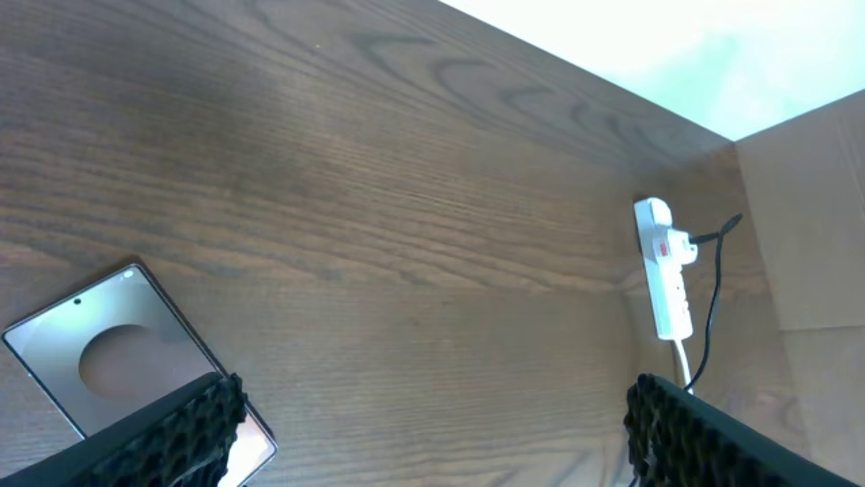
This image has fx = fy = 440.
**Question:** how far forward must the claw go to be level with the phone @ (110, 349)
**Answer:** Approximately 14.4 centimetres.

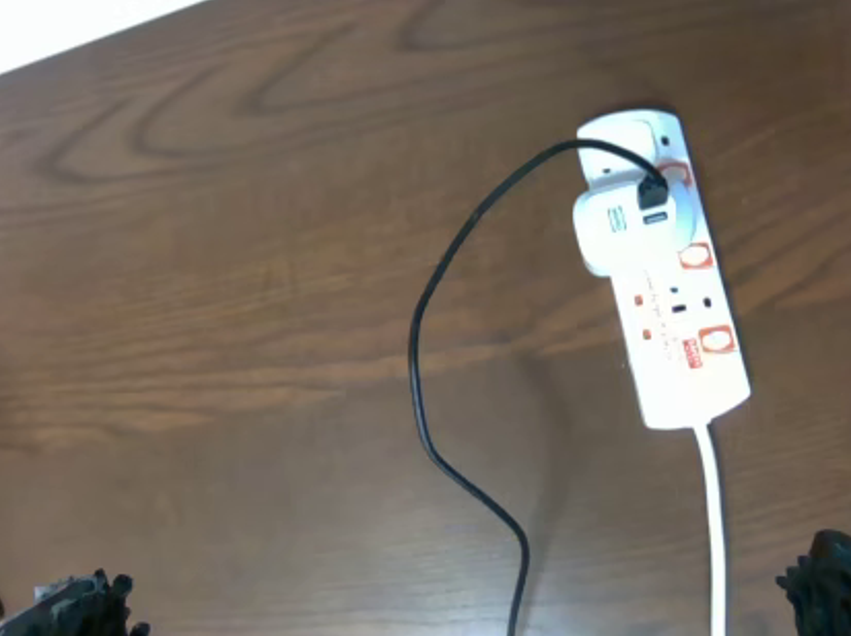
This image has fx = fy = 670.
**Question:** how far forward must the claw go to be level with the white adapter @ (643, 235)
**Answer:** Approximately 31.6 centimetres.

